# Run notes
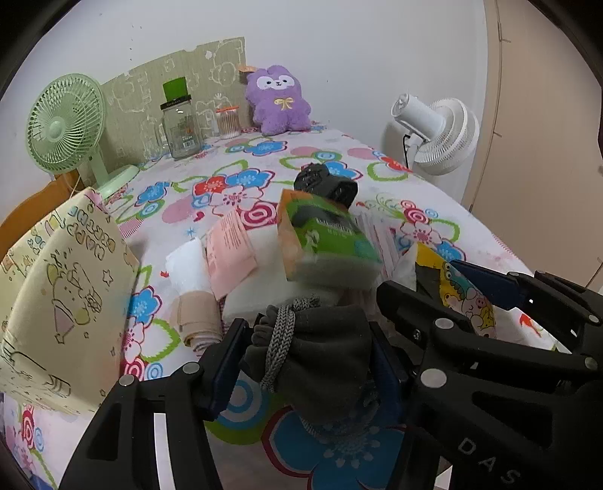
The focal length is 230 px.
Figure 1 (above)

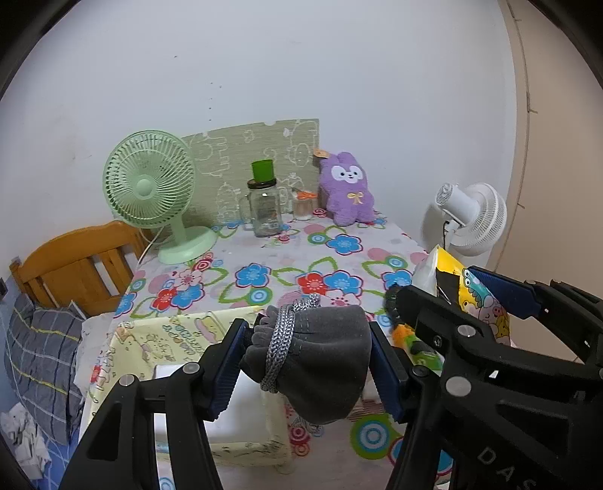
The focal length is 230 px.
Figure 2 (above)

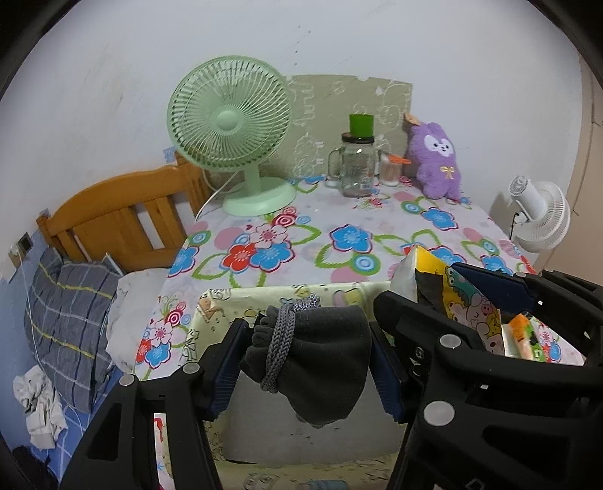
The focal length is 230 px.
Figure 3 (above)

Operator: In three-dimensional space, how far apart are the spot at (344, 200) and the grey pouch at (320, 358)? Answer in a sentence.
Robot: My estimate is 0.450 m.
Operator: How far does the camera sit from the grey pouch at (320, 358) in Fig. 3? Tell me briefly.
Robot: About 0.085 m from the camera.
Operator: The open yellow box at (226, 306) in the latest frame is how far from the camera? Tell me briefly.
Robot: Somewhere near 0.195 m.
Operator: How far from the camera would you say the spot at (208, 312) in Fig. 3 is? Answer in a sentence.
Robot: Its depth is about 0.180 m.
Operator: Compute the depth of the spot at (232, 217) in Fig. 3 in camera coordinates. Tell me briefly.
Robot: Estimated at 0.467 m.
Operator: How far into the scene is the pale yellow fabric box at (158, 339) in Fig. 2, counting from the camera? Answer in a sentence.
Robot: That's 0.233 m.
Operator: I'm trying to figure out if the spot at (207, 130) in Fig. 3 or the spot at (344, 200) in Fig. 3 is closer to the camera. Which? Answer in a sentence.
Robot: Pretty sure it's the spot at (207, 130) in Fig. 3.
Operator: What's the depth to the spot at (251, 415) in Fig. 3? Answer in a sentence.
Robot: It's 0.184 m away.
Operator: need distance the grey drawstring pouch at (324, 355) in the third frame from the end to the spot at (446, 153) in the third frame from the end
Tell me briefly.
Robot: 0.662 m or so.
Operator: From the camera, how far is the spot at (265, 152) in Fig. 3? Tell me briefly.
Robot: Close to 0.373 m.
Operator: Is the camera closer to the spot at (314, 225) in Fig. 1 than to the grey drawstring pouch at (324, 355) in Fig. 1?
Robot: no
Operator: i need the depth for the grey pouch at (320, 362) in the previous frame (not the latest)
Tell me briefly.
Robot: Looks like 0.084 m.
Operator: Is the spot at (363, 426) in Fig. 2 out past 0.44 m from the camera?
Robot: no
